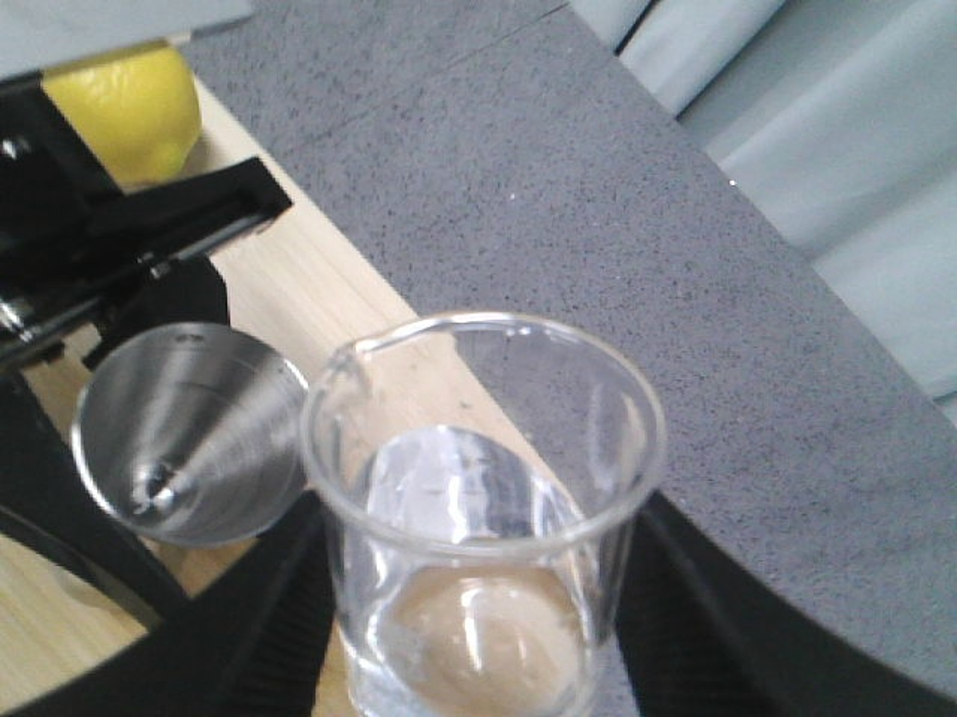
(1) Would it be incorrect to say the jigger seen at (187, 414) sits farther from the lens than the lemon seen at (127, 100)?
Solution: Yes
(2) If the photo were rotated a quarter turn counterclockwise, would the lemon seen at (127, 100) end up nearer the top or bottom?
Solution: Bottom
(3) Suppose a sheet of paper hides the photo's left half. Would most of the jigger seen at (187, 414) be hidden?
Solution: Yes
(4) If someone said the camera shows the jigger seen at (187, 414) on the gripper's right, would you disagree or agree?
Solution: Disagree
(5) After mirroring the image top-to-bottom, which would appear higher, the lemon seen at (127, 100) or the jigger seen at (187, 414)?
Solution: The jigger
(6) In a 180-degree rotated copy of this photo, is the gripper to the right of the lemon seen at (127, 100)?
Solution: No
